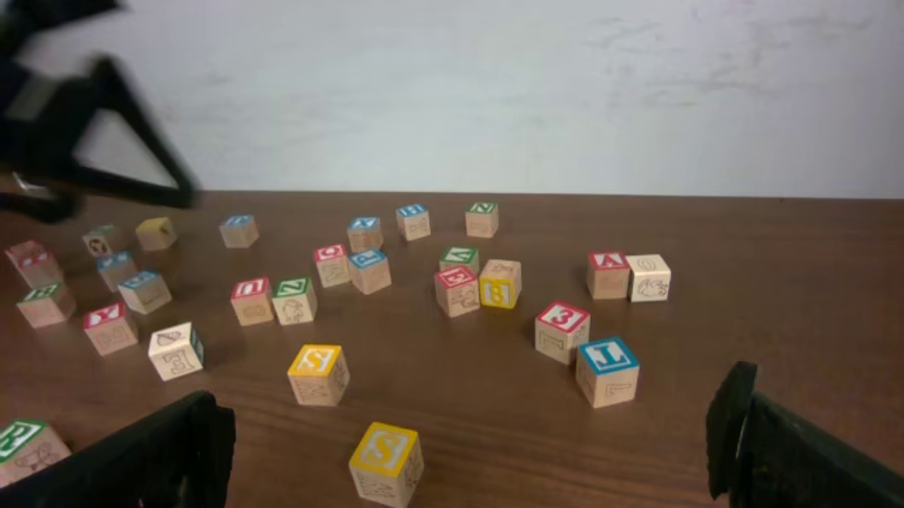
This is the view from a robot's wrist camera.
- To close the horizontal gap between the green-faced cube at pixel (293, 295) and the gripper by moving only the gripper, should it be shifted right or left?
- left
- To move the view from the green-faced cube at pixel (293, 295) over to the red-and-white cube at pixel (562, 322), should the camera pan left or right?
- right
